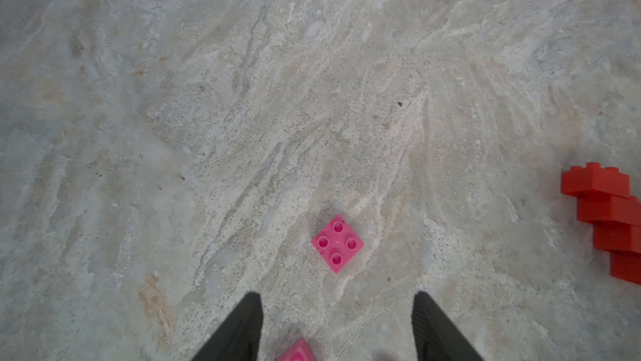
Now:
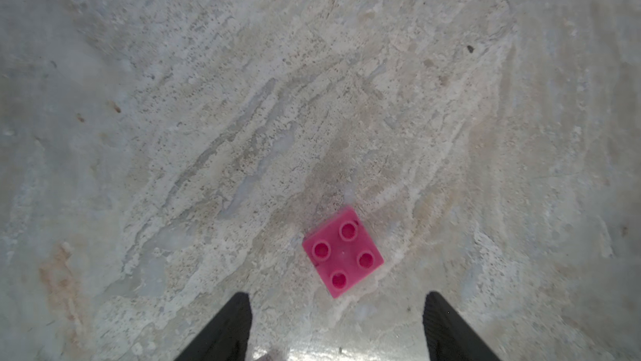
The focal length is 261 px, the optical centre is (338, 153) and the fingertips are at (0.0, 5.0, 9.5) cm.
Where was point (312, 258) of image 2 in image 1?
[318, 248]
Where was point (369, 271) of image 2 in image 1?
[355, 251]
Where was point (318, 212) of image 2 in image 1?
[319, 222]
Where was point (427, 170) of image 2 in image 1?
[385, 183]
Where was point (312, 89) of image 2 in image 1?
[305, 145]
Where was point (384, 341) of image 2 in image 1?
[376, 304]
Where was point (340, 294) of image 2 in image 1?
[339, 269]
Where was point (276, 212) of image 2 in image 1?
[291, 227]
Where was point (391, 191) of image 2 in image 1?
[364, 201]
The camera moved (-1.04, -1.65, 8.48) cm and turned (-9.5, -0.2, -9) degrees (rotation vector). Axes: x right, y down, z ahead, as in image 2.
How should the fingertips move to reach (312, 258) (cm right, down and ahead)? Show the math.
In image 1: (318, 248)
Lens distortion: small
Corrected for the turn = (318, 248) rotated by (9.5, 0.2, 9) degrees = (309, 198)
Parallax in y = 198 − 258 = -60 px
Pixels from centre = 198 − 153 = 45 px
Depth = (focal length × move down − pixels from centre × move ahead) ÷ parallax = (261 × (-1.65) − 45 × 8.48) ÷ (-60) = (-430.65 − 381.6) ÷ (-60) = -812.25 ÷ (-60) = 13.5 cm
Right of the camera ≈ -1.3 cm
Down from the camera ≈ 5.1 cm
From the fingertips = (right, down, depth) − fingertips = (-1.3, 5.1, 13.5) − (0.0, 5.0, 9.5) = (-1.3, 0.1, 4.0) cm
Would closing now pinch that exact spot? no
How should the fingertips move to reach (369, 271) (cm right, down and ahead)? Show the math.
In image 1: (355, 251)
Lens distortion: small
Corrected for the turn = (355, 251) rotated by (9.5, 0.2, 9) degrees = (344, 206)
Parallax in y = 206 − 271 = -65 px
Pixels from centre = 206 − 153 = 53 px
Depth = (focal length × move down − pixels from centre × move ahead) ÷ parallax = (261 × (-1.65) − 53 × 8.48) ÷ (-65) = (-430.65 − 449.44) ÷ (-65) = -880.09 ÷ (-65) = 13.5 cm
Right of the camera ≈ 1.6 cm
Down from the camera ≈ 5.7 cm
From the fingertips = (right, down, depth) − fingertips = (1.6, 5.7, 13.5) − (0.0, 5.0, 9.5) = (1.6, 0.7, 4.0) cm
Would closing now pinch that exact spot? no
